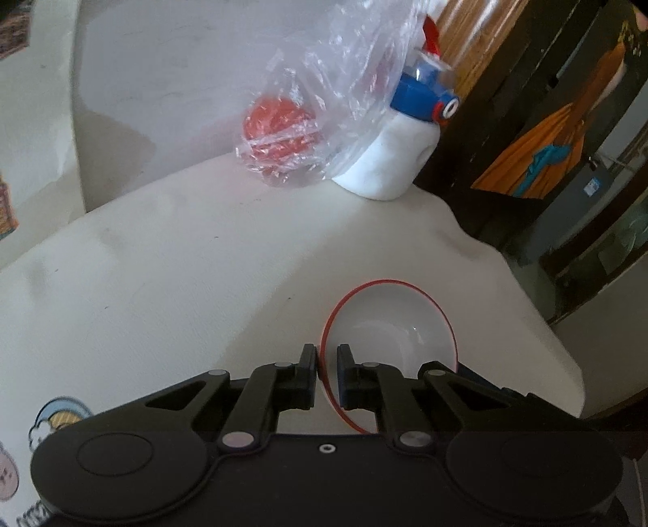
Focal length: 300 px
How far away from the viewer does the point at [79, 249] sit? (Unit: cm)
I'd say 16.6 cm.
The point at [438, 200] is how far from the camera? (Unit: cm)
Around 35.5 cm.
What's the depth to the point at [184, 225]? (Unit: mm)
I'd say 213 mm.
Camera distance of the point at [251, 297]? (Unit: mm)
201 mm from the camera.
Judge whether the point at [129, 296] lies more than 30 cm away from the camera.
no
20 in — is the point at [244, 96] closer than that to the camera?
yes
